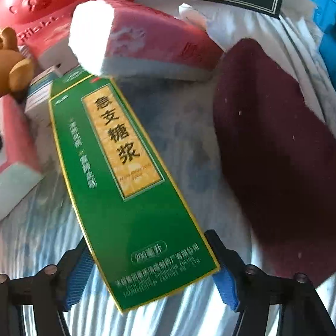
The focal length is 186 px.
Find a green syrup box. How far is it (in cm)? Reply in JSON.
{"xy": [124, 170], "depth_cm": 10.0}
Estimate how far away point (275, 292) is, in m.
0.057
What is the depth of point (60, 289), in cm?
6.3
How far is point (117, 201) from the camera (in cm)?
9.6
